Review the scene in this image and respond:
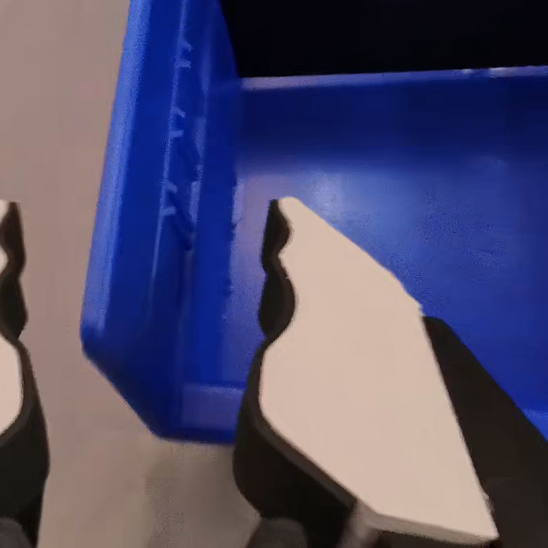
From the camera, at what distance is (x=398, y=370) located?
0.285 feet

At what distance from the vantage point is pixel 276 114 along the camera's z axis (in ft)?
0.749

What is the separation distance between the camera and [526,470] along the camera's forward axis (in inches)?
3.02

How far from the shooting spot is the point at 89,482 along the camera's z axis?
18.4 cm

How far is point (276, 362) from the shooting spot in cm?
8.4

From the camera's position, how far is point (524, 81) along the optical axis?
0.749ft

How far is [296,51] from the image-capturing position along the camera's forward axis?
0.212m

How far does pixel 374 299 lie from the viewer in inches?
3.94
